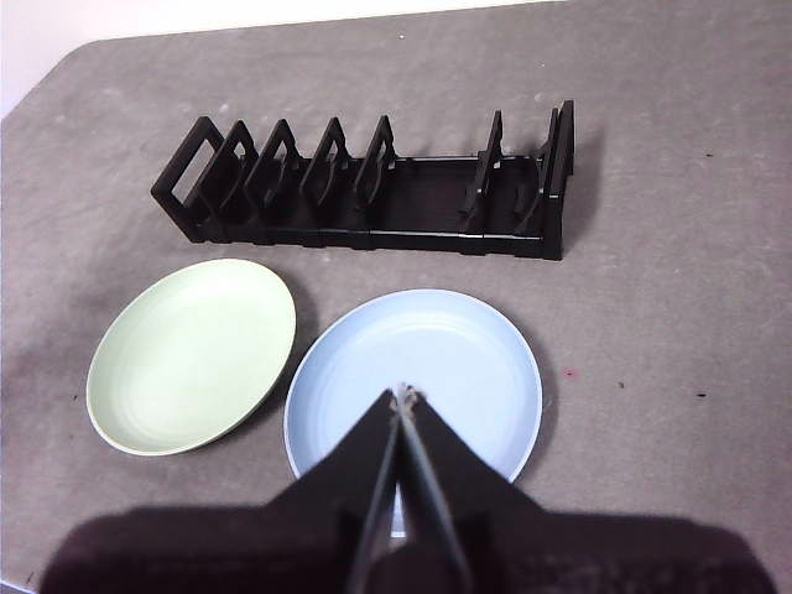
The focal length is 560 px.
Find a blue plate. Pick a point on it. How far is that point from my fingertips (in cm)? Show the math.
Where the fingertips would meet: at (405, 402), depth ≈ 13.4 cm
Blue plate: at (443, 343), depth ≈ 47.4 cm
Ahead = object depth − fingertip depth = 47.4 − 13.4 = 34.0 cm
Right of the fingertips ≈ 3.2 cm
Down from the fingertips ≈ 1.5 cm
Total distance = √(ahead² + right² + down²) = √(34.0² + 3.2² + 1.5²) = 34.2 cm
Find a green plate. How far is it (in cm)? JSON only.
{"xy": [193, 353], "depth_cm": 52.9}
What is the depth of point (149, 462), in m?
0.475
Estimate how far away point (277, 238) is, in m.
0.583
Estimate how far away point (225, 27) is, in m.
0.902
